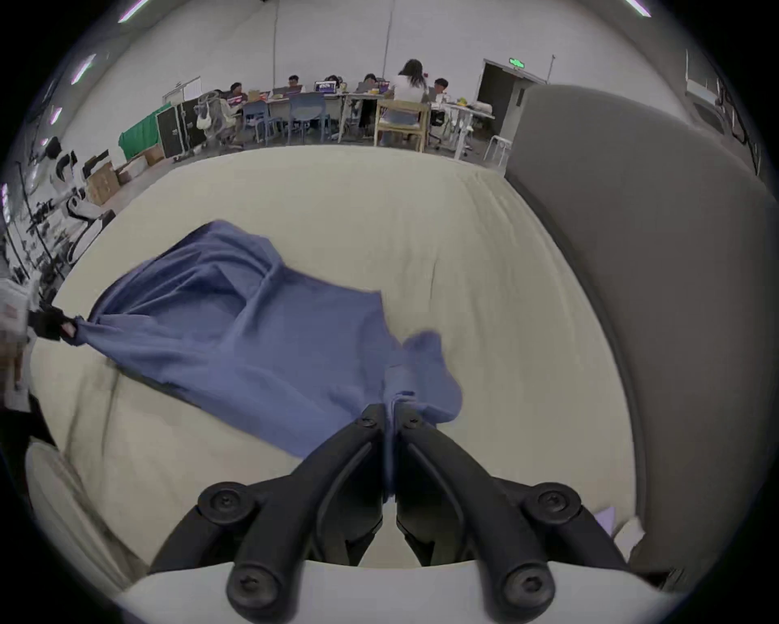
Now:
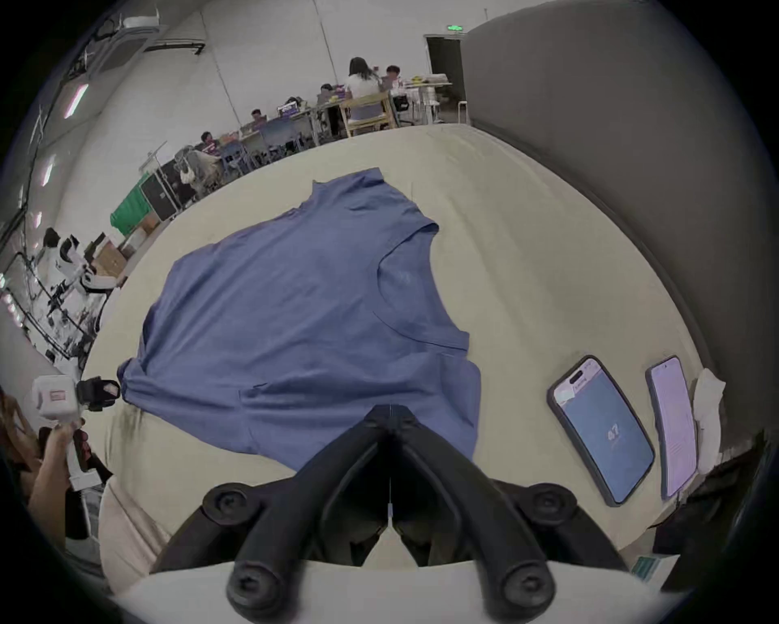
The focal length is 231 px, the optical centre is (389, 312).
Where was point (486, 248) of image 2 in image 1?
[492, 386]
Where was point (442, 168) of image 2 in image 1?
[470, 240]
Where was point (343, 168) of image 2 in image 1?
[363, 193]
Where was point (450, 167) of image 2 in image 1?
[480, 242]
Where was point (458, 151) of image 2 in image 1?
[490, 217]
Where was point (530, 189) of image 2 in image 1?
[552, 301]
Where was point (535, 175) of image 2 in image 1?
[560, 280]
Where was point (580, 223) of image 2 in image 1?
[585, 361]
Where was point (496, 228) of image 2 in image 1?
[508, 358]
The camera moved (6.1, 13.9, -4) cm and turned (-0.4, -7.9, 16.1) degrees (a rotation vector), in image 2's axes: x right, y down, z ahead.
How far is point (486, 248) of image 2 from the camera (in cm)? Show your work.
Same point in image 1: (492, 386)
Lens distortion: too large to triangulate
Depth by eye ≈ 29.7 cm
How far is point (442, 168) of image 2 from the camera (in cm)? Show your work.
Same point in image 1: (470, 240)
Lens distortion: too large to triangulate
Depth by eye ≈ 48.6 cm
